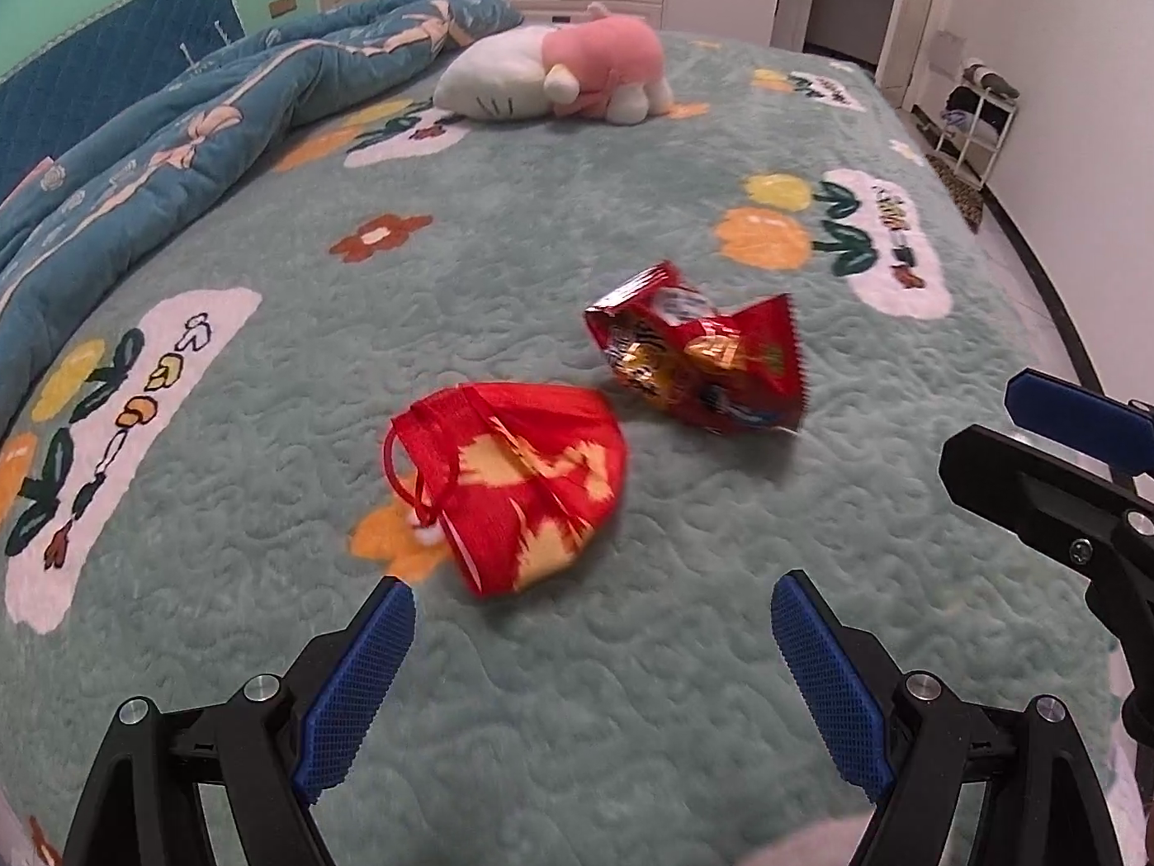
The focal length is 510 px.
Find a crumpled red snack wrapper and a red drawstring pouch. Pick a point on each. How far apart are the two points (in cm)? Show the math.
Crumpled red snack wrapper: at (699, 358), depth ≈ 21.3 cm
Red drawstring pouch: at (509, 482), depth ≈ 18.9 cm
Offset across the image ≈ 9.3 cm
Depth offset = 21.3 - 18.9 = 2.4 cm
Total distance = √(offset across the image² + depth offset²) = √(9.3² + 2.4²) = 9.6 cm
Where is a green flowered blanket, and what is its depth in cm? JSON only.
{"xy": [509, 259], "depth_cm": 34.1}
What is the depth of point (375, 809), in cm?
15.6
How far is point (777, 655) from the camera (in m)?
0.19
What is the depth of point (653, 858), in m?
0.15
